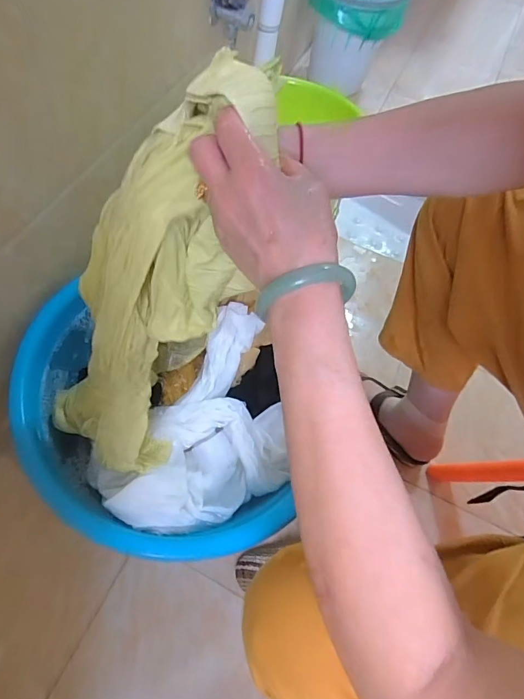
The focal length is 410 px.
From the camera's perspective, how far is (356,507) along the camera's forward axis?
0.211 meters

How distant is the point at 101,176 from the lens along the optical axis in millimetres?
667

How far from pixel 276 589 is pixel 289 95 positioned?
85.7 cm

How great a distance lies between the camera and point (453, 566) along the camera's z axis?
1.015 feet

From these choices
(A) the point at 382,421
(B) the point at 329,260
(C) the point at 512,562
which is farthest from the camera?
(A) the point at 382,421

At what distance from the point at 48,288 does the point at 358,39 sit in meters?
1.112

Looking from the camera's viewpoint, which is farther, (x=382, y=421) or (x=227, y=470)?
(x=382, y=421)

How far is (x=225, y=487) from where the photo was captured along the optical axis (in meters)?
0.575

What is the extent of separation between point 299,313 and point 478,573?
0.228m

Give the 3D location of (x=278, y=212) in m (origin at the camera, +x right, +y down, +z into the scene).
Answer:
(0.008, -0.084, 0.254)

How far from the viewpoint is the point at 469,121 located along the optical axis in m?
0.338

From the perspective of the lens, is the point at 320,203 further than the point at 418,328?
No

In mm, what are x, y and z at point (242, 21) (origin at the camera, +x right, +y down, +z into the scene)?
(-43, -610, 767)

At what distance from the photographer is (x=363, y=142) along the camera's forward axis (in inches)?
13.42

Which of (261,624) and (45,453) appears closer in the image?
(261,624)

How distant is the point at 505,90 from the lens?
0.340 m

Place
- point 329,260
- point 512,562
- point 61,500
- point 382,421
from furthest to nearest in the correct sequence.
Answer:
point 382,421
point 61,500
point 512,562
point 329,260

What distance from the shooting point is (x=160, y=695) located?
544mm

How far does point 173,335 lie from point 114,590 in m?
0.447

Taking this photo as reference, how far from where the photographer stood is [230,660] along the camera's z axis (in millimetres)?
575

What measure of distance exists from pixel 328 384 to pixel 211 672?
1.832 ft

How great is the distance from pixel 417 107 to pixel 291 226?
182mm

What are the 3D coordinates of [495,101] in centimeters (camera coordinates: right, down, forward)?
(17.5, -18.9, 34.0)
